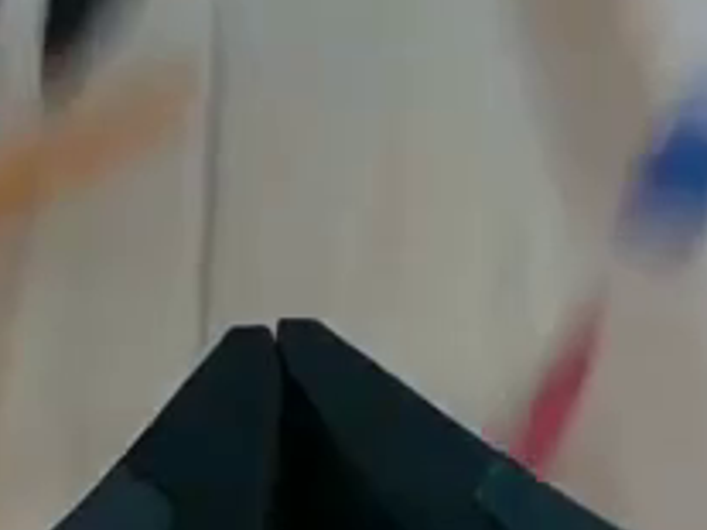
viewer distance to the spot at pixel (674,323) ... 26.7 centimeters
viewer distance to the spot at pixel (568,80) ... 32.1 centimeters
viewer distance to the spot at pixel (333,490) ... 8.3 centimeters
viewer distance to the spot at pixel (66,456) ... 23.3 centimeters
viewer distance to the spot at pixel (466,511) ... 7.1 centimeters
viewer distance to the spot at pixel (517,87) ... 31.8 centimeters
